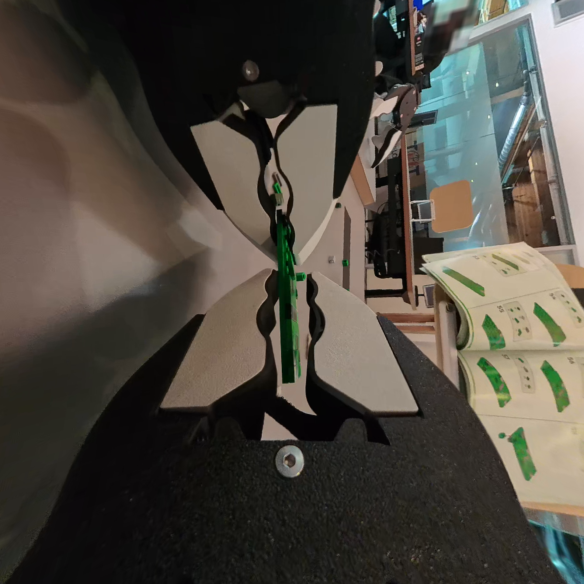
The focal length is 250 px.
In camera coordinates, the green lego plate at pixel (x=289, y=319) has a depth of 0.127 m.
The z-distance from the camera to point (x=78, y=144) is 0.107 m.
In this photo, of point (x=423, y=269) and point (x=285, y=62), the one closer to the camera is point (x=285, y=62).
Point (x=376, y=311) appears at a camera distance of 3.871 m.
